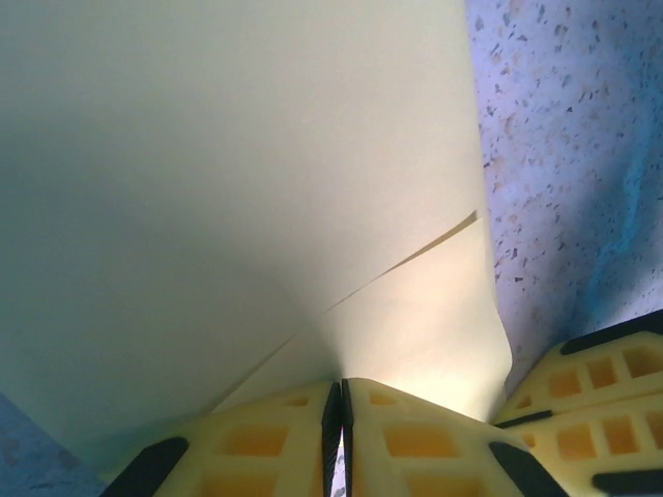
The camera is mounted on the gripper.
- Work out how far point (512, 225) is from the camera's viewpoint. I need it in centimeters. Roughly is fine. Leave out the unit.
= 11
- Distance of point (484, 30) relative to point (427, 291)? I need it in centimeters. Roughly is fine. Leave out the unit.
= 6
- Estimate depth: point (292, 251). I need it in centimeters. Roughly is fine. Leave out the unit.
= 8
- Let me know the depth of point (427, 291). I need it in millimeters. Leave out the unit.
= 100
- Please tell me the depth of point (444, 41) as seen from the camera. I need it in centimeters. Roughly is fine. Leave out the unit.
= 8
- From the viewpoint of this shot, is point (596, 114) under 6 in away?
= Yes
